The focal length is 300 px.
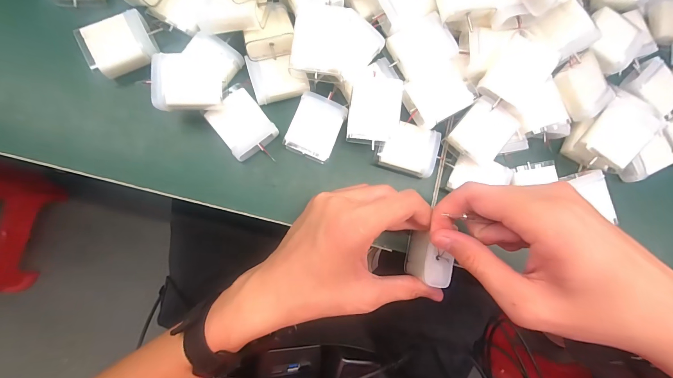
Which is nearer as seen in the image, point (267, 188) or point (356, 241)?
point (356, 241)

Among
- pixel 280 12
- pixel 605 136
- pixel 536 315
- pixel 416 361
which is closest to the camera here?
pixel 536 315

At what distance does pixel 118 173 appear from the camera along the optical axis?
24.7 centimetres

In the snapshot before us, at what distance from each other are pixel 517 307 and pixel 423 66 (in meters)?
0.191

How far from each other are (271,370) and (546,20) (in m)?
0.429

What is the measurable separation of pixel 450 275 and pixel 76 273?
1221mm

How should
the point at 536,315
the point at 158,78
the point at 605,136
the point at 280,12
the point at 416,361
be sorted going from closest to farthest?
the point at 536,315
the point at 158,78
the point at 280,12
the point at 605,136
the point at 416,361

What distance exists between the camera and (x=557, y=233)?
0.500 ft

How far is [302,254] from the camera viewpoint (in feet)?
0.684

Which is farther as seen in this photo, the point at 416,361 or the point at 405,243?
the point at 416,361

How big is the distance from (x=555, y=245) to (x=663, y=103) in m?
0.268

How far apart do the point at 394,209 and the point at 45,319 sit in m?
1.303

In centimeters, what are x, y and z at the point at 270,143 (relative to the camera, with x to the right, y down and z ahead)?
(-5.7, -3.9, 26.0)

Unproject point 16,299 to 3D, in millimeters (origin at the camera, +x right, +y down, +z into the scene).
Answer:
(-946, 326, 891)

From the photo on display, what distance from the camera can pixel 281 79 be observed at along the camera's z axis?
0.826ft

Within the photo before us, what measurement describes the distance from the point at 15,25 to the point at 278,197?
1.764 feet

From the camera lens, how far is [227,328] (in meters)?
0.219

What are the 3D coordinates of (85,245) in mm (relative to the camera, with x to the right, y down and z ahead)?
(-816, 185, 982)

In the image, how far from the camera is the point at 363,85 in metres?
0.243

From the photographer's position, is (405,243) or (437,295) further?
(405,243)

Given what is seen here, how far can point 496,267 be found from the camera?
0.181 meters

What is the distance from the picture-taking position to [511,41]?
0.243 m

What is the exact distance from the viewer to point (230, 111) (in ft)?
0.812
